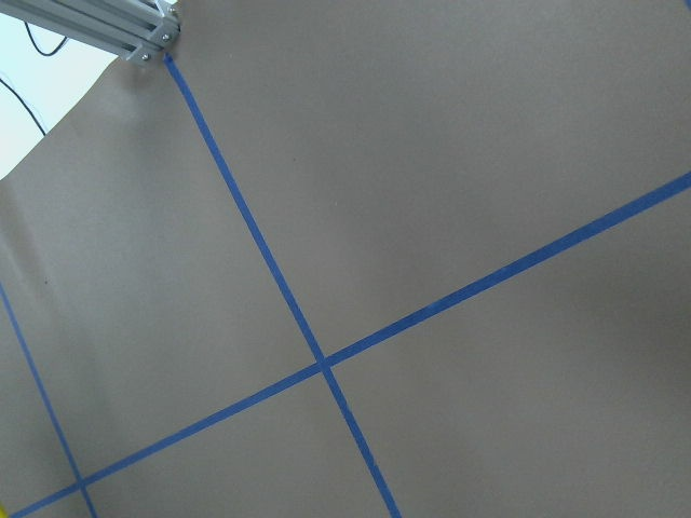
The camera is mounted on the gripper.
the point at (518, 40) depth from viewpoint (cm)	39.4
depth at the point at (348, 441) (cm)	48.1
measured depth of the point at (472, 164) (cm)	41.5
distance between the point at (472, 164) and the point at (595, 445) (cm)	24.5
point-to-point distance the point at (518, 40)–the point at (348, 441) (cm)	38.5
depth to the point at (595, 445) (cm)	39.3
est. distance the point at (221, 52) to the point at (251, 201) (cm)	15.5
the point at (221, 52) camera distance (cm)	50.6
